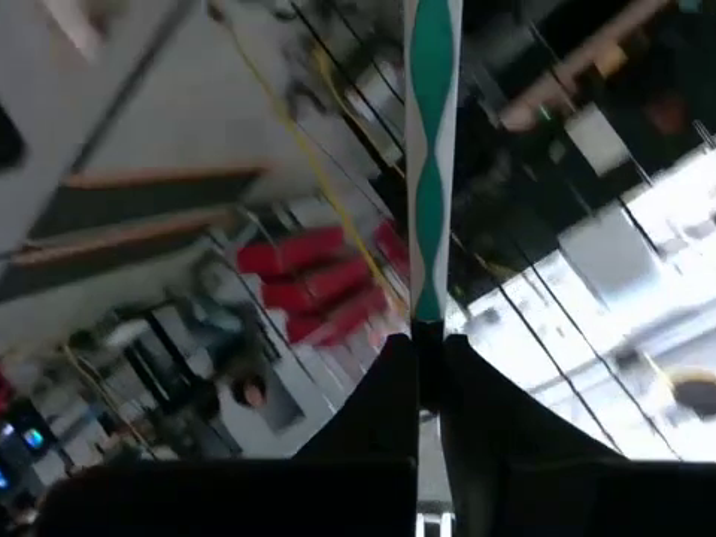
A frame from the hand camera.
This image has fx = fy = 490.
(1) Estimate the distance between the camera and the patterned handle at pixel <416, 322>. Report lengths in m.
Solution: 0.10
(2) Measure the straight-line distance from the spot at <297, 327> to the patterned handle at pixel <416, 322>. Report lengths in m.
Solution: 3.44
(3) Which is the more distant of the spot at <297, 327> and the spot at <607, 325>?
Solution: spot at <297, 327>
(4) How far into the scene is the spot at <223, 152>, counting from the camera (m)?
Solution: 2.57
(5) Which one is deeper in the image, the spot at <255, 303> or the spot at <512, 318>?
Solution: spot at <255, 303>
(6) In terms of distance from the camera, by what margin does the spot at <240, 287> exceed the spot at <293, 108> (m)?
Solution: 1.23
(7) how far apart the spot at <240, 287> and the spot at <223, 152>
Report lengths in m.
Solution: 1.49
